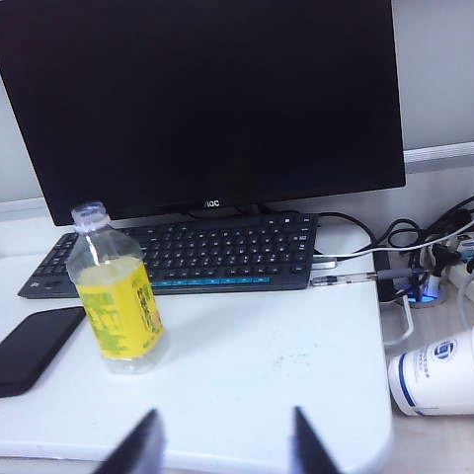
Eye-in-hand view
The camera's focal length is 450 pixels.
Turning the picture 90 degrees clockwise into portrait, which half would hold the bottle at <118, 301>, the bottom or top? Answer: top
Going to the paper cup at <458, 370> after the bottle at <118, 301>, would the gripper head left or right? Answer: right
